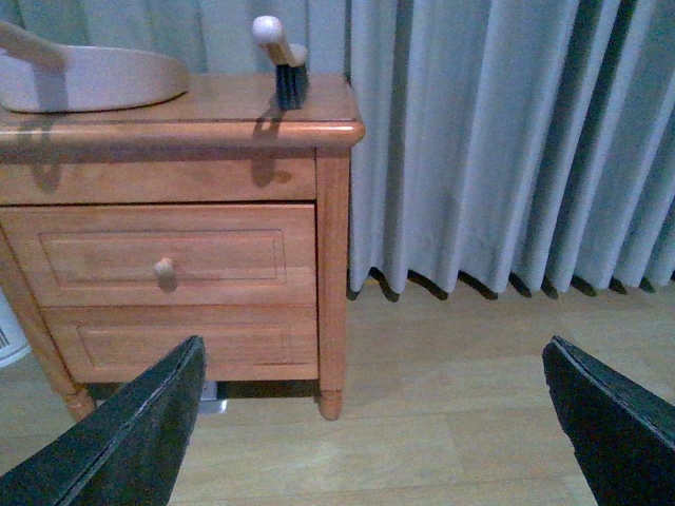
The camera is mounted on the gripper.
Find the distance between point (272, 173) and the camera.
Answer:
483 mm.
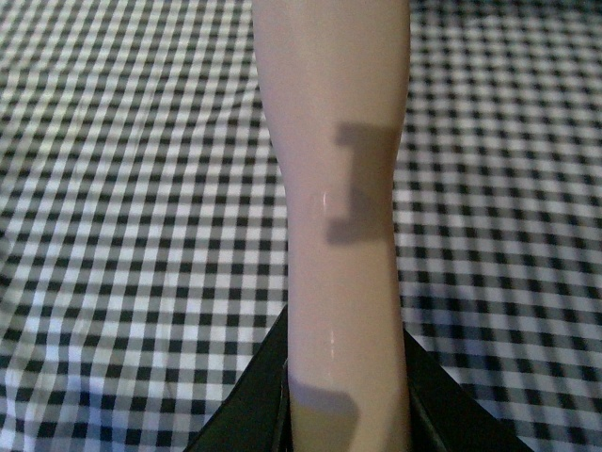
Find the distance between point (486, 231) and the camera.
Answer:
301 mm.
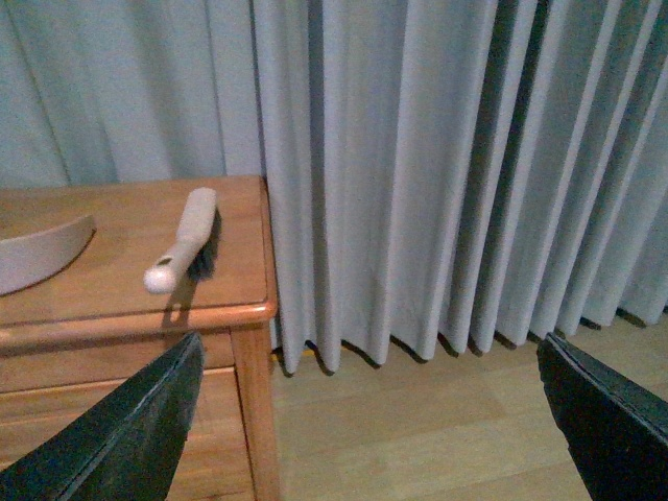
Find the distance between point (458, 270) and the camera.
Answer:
1038 mm.
